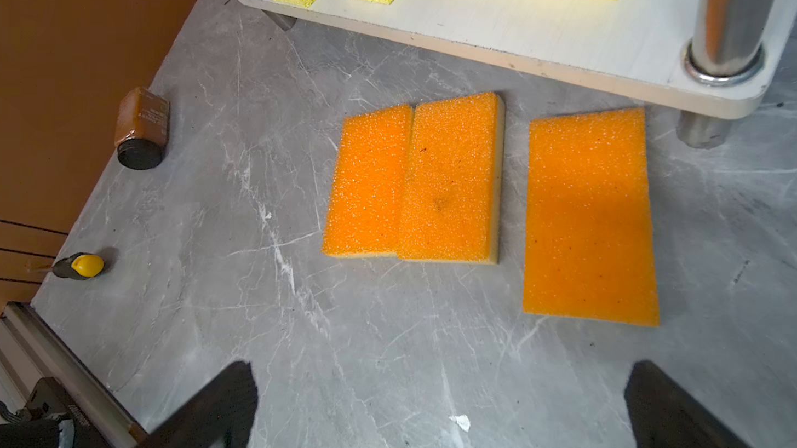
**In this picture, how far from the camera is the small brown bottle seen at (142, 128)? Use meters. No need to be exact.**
That's 0.47 meters.

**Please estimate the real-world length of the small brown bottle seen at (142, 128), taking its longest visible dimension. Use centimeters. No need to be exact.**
It's 11 centimeters long.

